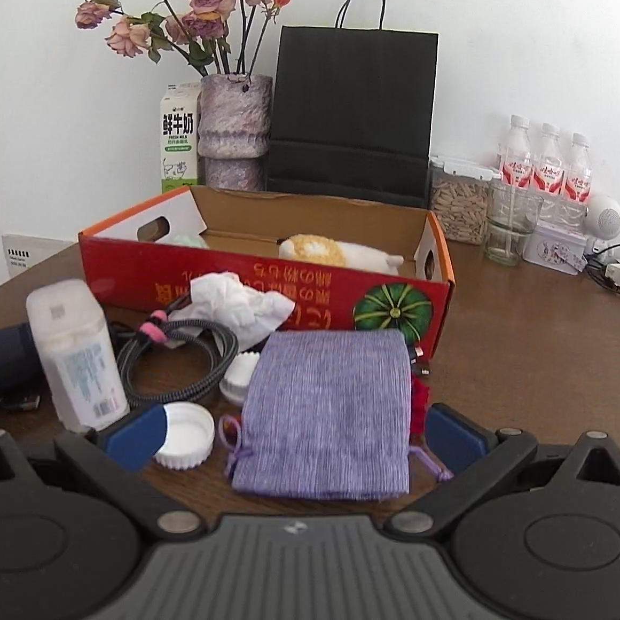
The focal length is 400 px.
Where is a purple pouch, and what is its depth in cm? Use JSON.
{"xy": [329, 412], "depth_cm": 21.6}
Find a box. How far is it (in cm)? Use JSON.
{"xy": [225, 259], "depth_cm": 29.7}
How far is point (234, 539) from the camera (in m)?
0.051
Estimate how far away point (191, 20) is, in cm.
44.7
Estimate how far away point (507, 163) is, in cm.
55.7
